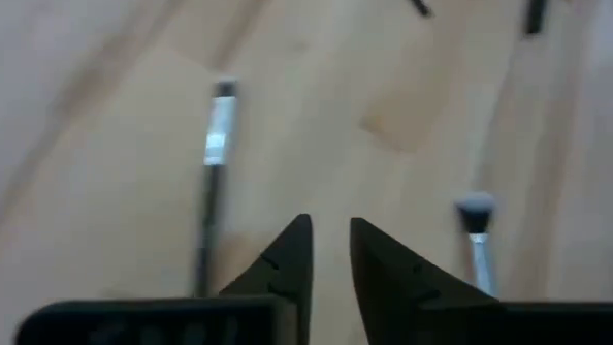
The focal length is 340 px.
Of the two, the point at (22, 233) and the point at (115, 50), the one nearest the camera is the point at (22, 233).
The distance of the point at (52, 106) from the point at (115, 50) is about 0.044 metres.
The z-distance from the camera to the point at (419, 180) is 0.219 metres.
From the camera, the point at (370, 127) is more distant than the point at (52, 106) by 0.047 metres.
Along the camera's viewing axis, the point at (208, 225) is 0.180 metres out.
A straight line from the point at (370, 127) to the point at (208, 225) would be 0.116 metres long.
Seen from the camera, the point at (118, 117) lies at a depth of 0.177 metres.
